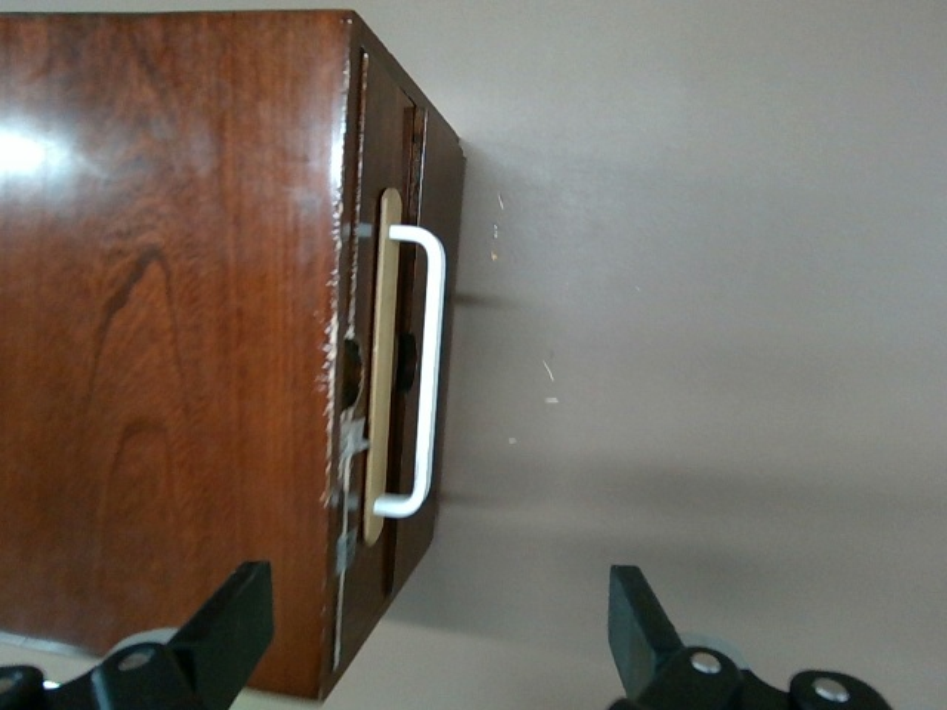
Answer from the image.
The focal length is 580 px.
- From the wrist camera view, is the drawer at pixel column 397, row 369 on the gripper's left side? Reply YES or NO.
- YES.
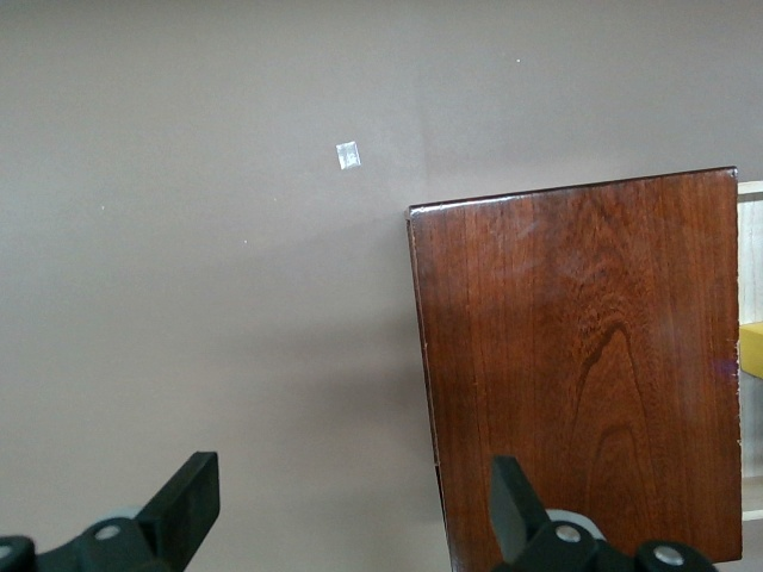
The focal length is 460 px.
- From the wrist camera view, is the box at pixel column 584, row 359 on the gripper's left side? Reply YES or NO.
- NO.
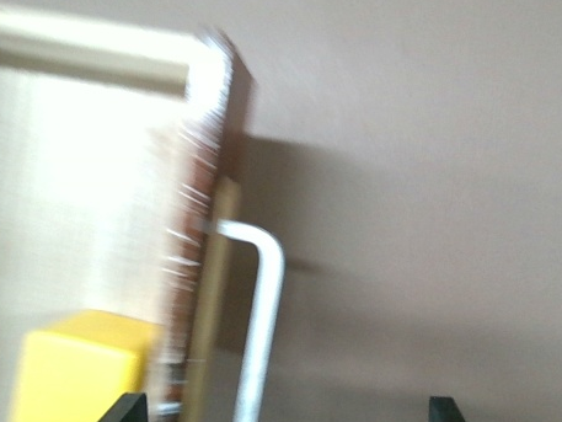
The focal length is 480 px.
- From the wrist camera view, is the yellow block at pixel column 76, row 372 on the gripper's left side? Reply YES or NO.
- YES.
